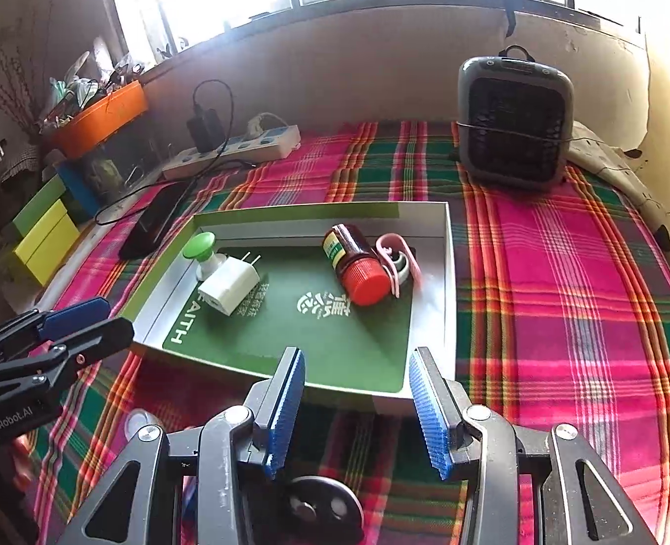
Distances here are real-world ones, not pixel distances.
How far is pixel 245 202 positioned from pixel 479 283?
0.267 metres

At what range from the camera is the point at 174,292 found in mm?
259

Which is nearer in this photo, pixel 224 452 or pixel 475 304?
pixel 224 452

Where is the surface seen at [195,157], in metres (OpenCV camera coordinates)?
(-0.242, -0.197, 0.459)

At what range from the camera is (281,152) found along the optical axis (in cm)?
40.8

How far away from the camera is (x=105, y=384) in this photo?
20.4 centimetres

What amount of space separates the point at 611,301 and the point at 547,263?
64 millimetres

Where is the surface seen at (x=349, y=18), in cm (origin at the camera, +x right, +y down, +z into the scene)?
(1.4, -37.7, 33.4)

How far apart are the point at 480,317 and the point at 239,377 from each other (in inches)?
6.11

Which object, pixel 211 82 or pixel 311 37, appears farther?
pixel 211 82

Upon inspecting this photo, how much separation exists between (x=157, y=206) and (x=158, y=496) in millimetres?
435

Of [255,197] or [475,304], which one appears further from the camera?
[255,197]

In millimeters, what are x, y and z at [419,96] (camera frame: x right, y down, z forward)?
(125, -271, 399)

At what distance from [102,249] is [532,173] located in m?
0.583

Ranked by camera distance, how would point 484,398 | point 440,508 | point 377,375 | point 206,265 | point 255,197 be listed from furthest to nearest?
point 255,197
point 206,265
point 377,375
point 484,398
point 440,508

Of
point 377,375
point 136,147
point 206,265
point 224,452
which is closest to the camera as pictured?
point 224,452

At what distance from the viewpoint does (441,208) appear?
0.214 meters

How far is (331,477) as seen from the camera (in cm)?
13.6

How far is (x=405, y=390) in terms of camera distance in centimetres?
16.1

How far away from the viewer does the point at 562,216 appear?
9.11 inches

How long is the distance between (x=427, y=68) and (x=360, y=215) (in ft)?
1.005

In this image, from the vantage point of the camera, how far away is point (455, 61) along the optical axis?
1.111 ft

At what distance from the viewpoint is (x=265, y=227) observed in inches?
10.65
